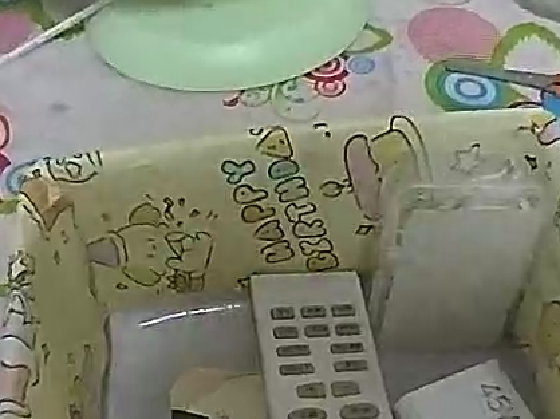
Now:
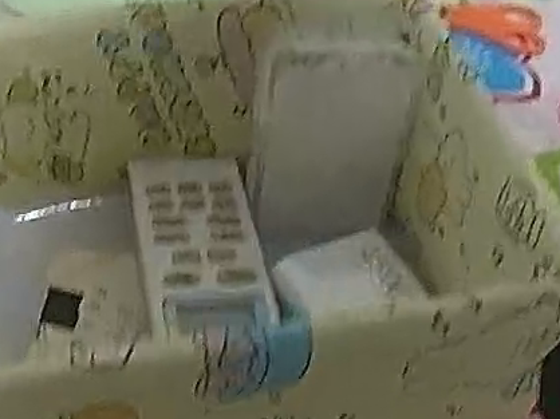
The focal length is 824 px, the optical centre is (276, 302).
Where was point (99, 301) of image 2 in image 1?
out of view
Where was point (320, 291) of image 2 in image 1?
out of view
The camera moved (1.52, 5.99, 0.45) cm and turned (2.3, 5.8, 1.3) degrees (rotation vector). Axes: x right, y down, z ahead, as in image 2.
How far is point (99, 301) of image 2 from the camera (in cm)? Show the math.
Same point in image 1: out of view, so can't triangulate
Estimated depth ≈ 29.8 cm
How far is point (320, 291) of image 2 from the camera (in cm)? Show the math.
Same point in image 1: out of view, so can't triangulate
Estimated depth ≈ 28.3 cm
